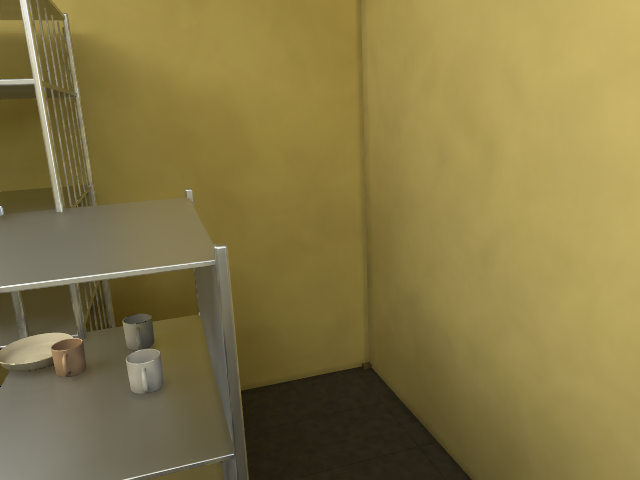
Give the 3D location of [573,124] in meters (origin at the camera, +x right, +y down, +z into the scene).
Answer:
(0.690, -0.314, 1.393)

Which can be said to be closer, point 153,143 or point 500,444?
point 500,444

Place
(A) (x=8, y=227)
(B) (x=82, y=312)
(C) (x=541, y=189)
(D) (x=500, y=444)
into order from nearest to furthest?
1. (A) (x=8, y=227)
2. (C) (x=541, y=189)
3. (B) (x=82, y=312)
4. (D) (x=500, y=444)

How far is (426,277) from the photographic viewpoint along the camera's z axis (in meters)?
2.289

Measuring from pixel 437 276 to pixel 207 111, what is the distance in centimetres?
134.6

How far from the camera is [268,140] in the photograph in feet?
8.598

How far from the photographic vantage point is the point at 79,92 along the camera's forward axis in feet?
7.271

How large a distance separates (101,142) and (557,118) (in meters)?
1.933

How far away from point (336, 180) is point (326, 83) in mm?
507

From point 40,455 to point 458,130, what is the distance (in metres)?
1.634

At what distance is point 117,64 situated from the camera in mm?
2332

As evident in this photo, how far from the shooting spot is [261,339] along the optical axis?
9.357ft

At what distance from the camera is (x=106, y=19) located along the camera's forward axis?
89.75 inches

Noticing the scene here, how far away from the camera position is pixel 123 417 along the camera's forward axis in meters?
1.181

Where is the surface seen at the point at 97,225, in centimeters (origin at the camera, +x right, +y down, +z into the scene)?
(-56.1, -3.7, 129.1)

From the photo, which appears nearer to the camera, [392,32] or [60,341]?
[60,341]

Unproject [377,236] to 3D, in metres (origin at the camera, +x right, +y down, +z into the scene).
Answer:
(0.310, -0.019, 2.760)

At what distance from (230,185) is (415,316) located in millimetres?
1128

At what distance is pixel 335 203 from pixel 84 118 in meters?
1.302

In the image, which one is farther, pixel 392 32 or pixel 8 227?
pixel 392 32

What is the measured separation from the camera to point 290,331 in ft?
9.503

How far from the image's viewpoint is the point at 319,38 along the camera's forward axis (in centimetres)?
258.7

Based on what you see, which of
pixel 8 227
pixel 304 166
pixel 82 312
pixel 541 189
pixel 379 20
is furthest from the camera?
pixel 304 166
